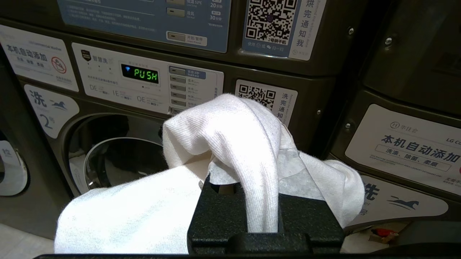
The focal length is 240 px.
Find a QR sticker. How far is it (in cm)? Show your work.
Location: (271, 13)
Opposite edges: (247, 14), (293, 22)
Apparent size = √((293 − 247)² + (22 − 14)²) = 47 px
True size ≈ 6.1 cm
Distance = focal length × true size / apparent size = 240 × 6.1 / 47 = 31.1 cm
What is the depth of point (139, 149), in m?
0.543
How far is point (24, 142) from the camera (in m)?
0.678
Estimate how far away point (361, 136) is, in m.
0.367
